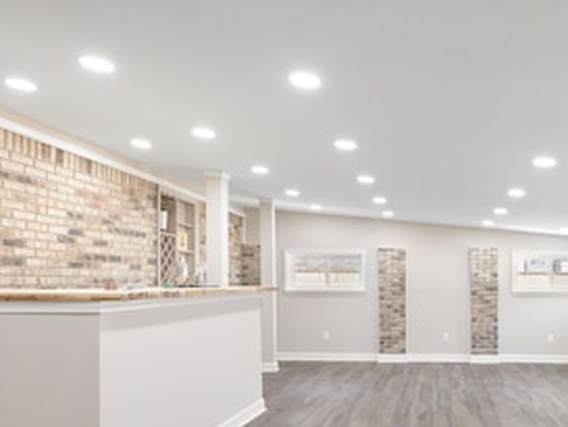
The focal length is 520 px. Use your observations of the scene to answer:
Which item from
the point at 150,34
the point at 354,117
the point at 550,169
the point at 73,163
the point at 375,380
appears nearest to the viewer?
the point at 150,34

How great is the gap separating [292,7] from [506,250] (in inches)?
286

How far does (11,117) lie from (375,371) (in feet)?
17.5

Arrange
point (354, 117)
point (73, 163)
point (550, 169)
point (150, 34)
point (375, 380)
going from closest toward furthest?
point (150, 34) < point (354, 117) < point (550, 169) < point (73, 163) < point (375, 380)

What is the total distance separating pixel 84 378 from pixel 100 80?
159cm

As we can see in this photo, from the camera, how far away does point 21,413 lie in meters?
3.00

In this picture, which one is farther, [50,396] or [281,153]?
[281,153]

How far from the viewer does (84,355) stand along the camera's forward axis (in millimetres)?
2963

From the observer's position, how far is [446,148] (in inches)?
147

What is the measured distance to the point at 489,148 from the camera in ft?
11.7

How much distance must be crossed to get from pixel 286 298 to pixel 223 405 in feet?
15.1

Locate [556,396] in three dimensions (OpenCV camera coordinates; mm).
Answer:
(3161, 2120, 5300)

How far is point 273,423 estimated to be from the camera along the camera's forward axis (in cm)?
482

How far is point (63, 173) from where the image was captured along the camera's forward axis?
4.93 metres

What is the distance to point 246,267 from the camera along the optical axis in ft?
29.8

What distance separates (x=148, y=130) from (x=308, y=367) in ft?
16.4

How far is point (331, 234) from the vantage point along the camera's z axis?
355 inches

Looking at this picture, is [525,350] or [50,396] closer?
[50,396]

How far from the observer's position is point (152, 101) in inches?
140

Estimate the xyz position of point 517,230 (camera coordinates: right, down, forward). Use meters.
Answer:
(3.92, 0.25, 8.16)

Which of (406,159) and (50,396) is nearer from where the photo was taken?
(50,396)

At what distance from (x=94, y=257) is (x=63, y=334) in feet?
7.48

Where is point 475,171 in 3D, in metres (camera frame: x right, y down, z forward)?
(1.67, -0.36, 4.34)
